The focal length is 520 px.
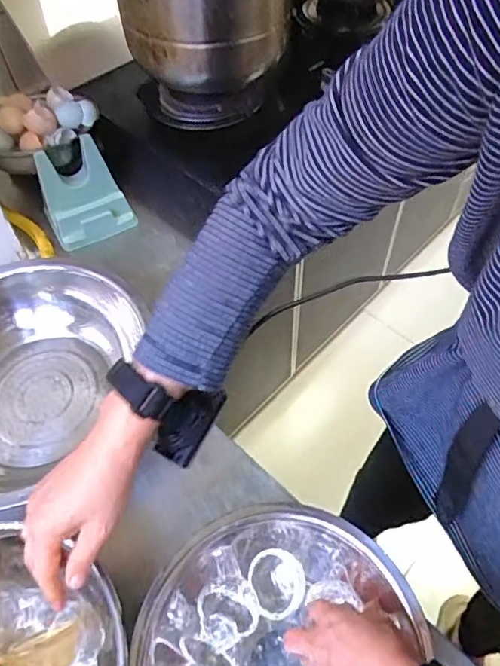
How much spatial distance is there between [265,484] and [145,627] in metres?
0.181

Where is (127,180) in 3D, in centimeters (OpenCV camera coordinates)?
(-22.2, -27.7, 93.4)

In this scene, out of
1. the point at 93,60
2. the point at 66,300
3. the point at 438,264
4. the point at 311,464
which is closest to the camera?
the point at 66,300

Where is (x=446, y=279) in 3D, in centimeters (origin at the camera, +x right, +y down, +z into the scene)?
(58.5, -15.9, 153.4)

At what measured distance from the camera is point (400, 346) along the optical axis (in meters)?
1.614

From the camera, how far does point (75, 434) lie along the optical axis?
62.8cm

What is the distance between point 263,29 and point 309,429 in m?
1.159

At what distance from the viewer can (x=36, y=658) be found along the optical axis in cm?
44.7

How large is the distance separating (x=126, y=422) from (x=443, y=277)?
133.8 cm

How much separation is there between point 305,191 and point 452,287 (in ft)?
4.408

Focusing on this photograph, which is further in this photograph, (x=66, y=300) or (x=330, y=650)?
(x=66, y=300)

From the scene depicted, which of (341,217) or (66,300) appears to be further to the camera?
(66,300)

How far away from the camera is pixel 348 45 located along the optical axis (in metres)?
0.923

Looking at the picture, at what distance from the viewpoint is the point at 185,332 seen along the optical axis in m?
0.390

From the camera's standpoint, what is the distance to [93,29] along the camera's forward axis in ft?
3.175

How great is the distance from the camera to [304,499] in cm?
158.8

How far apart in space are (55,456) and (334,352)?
3.347 feet

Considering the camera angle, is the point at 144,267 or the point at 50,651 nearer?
the point at 50,651

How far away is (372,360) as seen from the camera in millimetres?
1603

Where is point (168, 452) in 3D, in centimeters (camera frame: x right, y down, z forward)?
(-6.6, 9.6, 43.8)

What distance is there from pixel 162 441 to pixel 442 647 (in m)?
0.338

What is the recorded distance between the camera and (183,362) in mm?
393

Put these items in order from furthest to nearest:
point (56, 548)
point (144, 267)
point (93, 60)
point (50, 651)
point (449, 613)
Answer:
1. point (449, 613)
2. point (93, 60)
3. point (144, 267)
4. point (50, 651)
5. point (56, 548)
